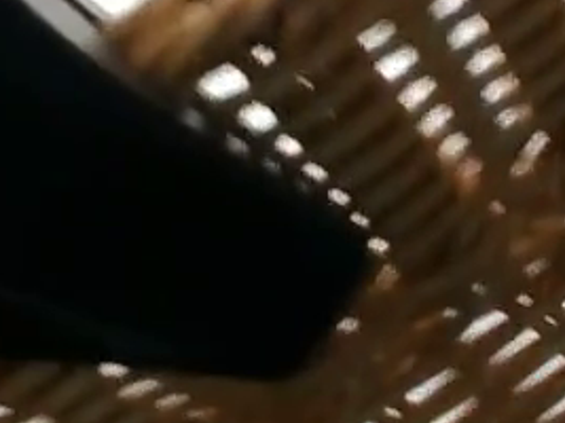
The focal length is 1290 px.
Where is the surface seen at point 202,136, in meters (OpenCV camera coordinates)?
(-0.009, -0.008, 0.144)

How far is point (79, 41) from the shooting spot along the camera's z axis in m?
0.128

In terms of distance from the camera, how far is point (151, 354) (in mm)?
154

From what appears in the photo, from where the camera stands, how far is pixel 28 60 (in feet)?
0.403

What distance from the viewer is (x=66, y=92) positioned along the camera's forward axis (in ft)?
0.417

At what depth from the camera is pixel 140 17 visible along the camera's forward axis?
0.510 ft

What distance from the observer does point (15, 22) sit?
120 millimetres

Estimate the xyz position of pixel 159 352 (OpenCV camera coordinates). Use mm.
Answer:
(-15, 17, 154)

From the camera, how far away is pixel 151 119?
0.455 feet

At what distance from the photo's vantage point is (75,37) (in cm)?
12.9

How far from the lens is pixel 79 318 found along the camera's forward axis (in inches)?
5.88

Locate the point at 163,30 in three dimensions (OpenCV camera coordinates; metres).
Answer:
(-0.013, -0.021, 0.154)
